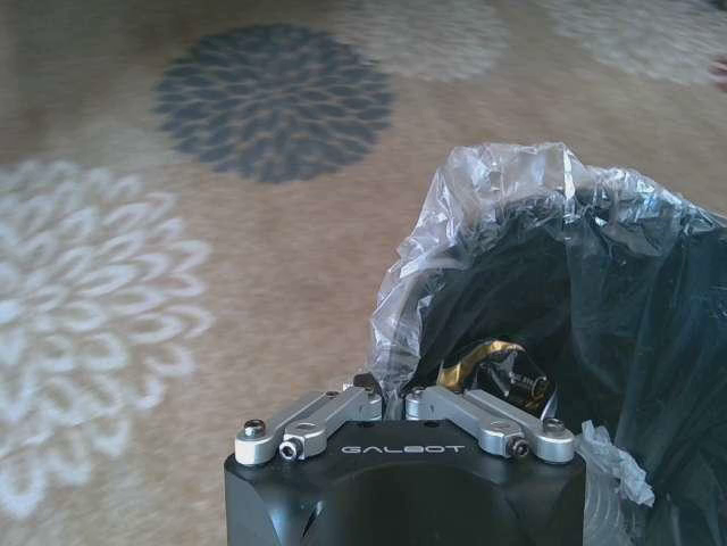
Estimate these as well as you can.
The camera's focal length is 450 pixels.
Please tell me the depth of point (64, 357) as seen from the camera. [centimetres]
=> Close to 47.9 cm.
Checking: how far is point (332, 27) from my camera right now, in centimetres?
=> I'd say 80.9 cm.
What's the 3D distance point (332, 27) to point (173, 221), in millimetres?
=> Straight line: 484 mm.
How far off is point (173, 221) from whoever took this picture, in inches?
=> Close to 22.7 in.
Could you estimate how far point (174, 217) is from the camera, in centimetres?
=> 57.9 cm, roughly.
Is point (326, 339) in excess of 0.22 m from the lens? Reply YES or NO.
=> YES
